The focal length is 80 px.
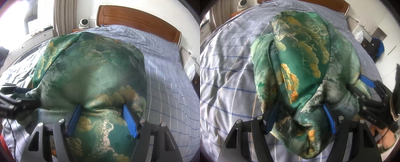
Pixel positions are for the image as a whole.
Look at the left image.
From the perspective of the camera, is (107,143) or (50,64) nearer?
(107,143)

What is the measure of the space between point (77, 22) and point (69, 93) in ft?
7.40

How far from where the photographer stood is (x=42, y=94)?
0.340 feet

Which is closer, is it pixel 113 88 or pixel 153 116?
pixel 113 88

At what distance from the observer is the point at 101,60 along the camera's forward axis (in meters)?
0.13

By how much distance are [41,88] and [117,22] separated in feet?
5.44

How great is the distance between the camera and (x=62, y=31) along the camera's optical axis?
1.34m

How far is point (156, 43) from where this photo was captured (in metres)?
0.84

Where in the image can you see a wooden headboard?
(137,21)

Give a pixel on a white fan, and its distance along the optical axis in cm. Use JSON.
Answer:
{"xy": [84, 23], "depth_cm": 135.4}

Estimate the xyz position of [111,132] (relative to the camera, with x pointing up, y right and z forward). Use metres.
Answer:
(-0.058, 0.013, 0.081)

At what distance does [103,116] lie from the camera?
9.8 centimetres

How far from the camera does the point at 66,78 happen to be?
114 mm

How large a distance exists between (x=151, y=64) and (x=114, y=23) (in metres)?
1.37

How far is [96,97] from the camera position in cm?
10.8

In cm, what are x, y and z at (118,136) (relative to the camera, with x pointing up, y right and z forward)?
(-6.2, 2.2, 7.8)

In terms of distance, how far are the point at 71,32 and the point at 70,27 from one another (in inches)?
5.98

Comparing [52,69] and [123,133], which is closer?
[123,133]

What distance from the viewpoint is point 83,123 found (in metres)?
0.09
